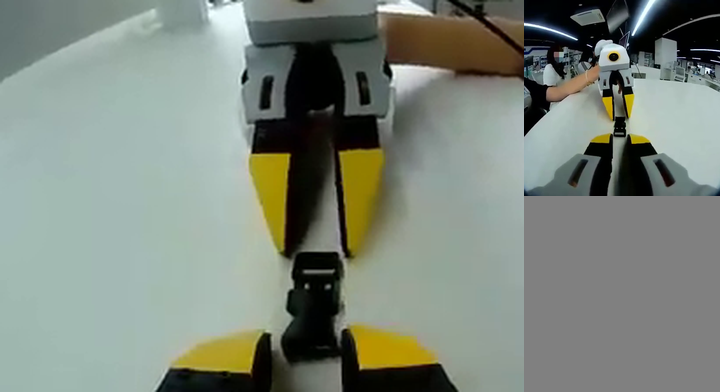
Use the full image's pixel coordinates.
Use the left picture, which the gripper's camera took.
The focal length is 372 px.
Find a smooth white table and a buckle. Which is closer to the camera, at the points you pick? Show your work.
Smooth white table: at (32, 245), depth ~ 18.8 cm
Buckle: at (313, 305), depth ~ 13.1 cm
Comparison: 13.1 < 18.8
Closer to the camera: buckle
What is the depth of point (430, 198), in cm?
18.7
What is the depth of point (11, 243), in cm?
19.1
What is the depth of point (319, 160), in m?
0.235
